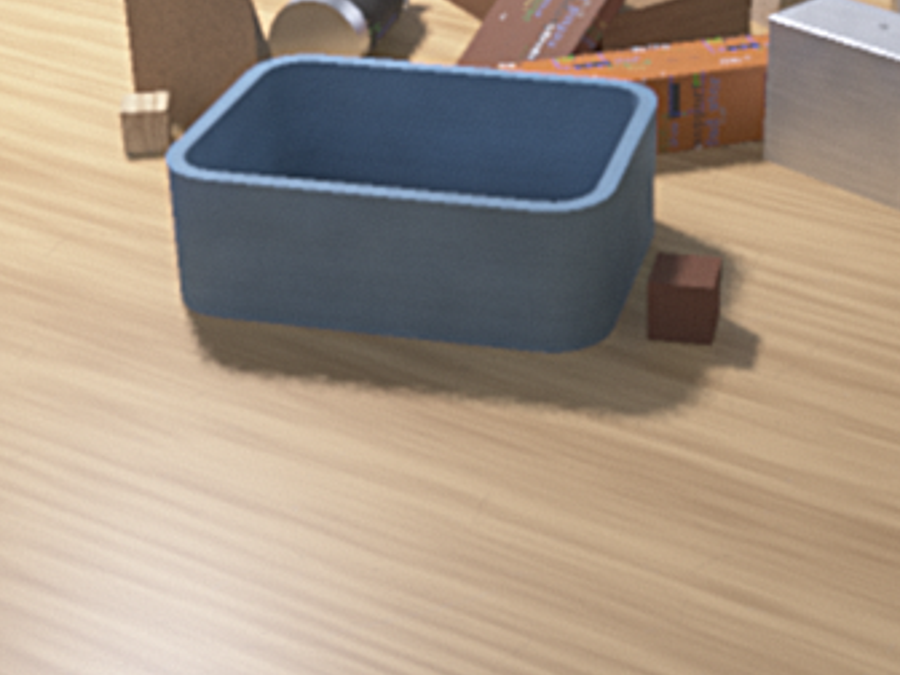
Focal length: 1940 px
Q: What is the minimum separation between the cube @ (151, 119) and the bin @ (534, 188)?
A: 2.8 inches.
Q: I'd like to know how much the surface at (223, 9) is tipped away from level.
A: 90 degrees.
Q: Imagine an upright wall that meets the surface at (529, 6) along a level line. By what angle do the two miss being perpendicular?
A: 46 degrees.
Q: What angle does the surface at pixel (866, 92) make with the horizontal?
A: 90 degrees.
